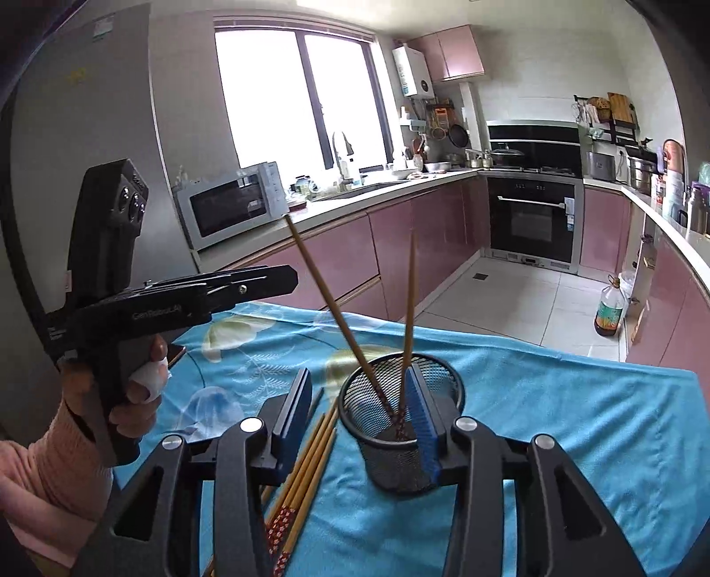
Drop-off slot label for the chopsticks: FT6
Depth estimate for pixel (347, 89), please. Roughly 168.0 centimetres.
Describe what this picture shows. In a kitchen with pink cabinets, a gripper is in front of a black mesh holder with two chopsticks in it, with more chopsticks lying on a blue cloth and a hand holding another gripper device on the left.
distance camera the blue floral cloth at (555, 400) The blue floral cloth at (555, 400) sits about 22.6 centimetres away.
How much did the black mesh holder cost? The photo can't show its price.
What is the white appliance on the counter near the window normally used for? Heating food
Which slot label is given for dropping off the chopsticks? FT6
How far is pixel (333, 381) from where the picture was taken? It's about 33.9 centimetres away.
